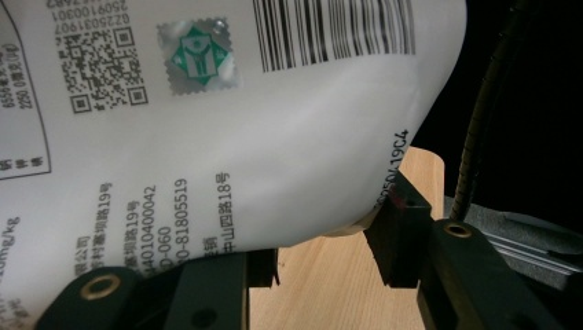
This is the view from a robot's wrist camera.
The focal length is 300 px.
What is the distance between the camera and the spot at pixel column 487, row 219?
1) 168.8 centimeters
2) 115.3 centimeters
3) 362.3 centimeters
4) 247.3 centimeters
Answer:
2
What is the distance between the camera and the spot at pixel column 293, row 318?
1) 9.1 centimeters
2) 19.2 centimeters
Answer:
2
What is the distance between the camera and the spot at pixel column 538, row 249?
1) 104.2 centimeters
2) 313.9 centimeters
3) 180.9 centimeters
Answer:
1
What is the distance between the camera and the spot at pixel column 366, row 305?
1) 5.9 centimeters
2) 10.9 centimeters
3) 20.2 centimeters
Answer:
3
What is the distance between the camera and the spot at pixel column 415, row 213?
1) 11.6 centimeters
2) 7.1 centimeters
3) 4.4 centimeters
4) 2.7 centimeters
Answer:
2
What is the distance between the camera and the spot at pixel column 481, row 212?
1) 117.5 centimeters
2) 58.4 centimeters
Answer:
1
